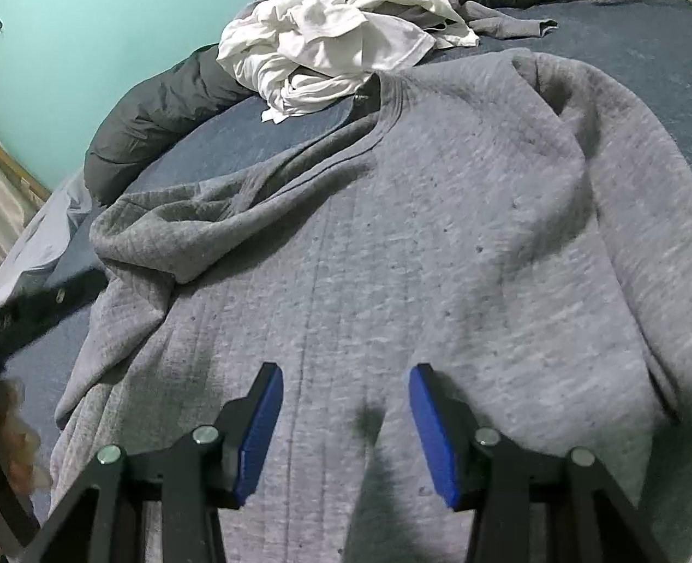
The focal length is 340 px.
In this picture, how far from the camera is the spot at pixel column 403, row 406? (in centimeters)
roughly 13.1 cm

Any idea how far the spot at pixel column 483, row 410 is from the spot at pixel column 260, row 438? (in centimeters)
roughly 8.2 cm

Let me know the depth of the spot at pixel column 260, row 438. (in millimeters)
roughly 87 mm

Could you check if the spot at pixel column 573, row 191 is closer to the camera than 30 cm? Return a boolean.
true

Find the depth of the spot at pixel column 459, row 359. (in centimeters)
roughly 12.8 cm

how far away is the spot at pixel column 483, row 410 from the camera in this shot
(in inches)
roughly 4.5 in

